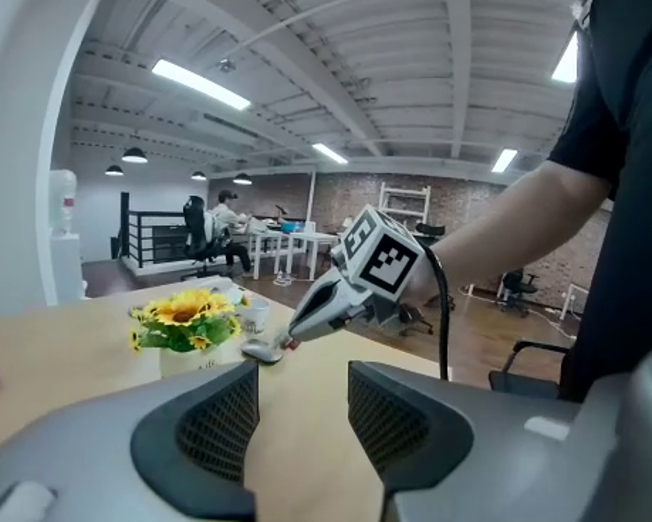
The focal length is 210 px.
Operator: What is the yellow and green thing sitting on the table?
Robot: A pot of sunflowers
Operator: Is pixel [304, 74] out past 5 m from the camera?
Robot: No
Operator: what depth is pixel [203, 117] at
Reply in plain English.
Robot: Close to 3.11 m.
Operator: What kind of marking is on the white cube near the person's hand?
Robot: Black-and-white square marker patterns
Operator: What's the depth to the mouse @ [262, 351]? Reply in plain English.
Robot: It's about 0.46 m away.
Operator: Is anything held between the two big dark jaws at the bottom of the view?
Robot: No, nothing
